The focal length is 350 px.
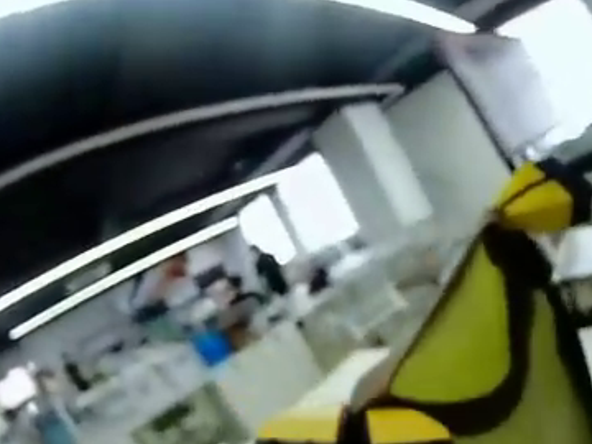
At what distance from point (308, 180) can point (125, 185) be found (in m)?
3.061

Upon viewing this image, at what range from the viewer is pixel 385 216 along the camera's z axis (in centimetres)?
468.0

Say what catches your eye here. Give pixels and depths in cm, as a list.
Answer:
- garment [494,365]: 14.0 cm

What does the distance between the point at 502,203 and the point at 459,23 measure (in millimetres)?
3865

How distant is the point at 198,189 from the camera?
5085 millimetres

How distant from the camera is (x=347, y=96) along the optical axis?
14.682 feet

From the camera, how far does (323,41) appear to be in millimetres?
3252

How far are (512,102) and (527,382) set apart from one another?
0.815 m

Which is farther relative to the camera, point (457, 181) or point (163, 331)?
point (163, 331)

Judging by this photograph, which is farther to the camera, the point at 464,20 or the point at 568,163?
the point at 464,20

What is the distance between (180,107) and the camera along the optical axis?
2.828 meters

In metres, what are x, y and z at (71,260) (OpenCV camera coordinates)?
(-3.241, 0.447, 4.240)

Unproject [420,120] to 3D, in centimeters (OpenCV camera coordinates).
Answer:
(185.2, -159.5, 499.8)

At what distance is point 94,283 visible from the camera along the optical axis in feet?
18.913

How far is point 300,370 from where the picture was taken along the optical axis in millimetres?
2611

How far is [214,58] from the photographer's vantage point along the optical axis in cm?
279.3

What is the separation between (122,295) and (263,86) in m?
4.923

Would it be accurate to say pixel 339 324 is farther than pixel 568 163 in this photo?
Yes
